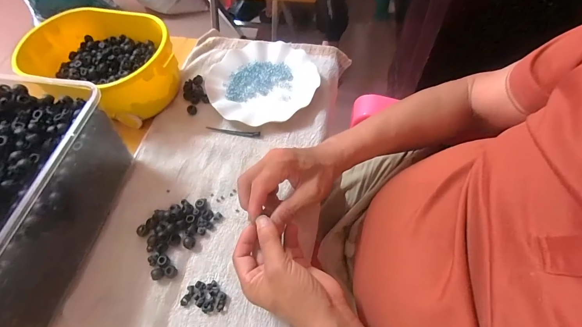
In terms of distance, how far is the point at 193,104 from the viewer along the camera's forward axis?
1.690 feet

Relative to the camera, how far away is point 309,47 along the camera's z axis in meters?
0.575

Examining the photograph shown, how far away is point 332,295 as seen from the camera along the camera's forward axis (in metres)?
0.309

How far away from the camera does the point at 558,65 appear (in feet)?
0.895

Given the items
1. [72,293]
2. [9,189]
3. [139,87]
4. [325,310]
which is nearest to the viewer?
[325,310]

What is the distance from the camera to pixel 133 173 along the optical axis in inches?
17.73

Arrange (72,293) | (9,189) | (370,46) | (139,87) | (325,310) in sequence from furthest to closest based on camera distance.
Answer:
(370,46)
(139,87)
(72,293)
(9,189)
(325,310)

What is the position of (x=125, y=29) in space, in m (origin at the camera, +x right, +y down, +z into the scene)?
(-0.284, -0.231, 0.516)

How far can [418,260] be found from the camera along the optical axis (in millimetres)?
283

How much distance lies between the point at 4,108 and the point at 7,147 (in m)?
0.072

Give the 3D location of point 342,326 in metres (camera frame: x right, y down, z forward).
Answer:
(0.049, 0.154, 0.284)

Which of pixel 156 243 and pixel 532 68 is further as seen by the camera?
pixel 156 243

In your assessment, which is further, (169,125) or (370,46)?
(370,46)

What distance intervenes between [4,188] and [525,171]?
51.2 cm

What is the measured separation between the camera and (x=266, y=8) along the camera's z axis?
4.068ft

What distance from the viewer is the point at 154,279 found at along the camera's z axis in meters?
0.372

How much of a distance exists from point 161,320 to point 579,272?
15.40 inches

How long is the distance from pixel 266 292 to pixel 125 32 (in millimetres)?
497

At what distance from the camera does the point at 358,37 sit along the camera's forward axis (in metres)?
1.358

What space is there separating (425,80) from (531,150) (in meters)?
0.398

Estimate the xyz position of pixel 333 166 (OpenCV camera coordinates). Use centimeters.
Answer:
(5.1, 0.4, 36.0)

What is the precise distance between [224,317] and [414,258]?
0.224m

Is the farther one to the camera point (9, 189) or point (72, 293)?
point (72, 293)
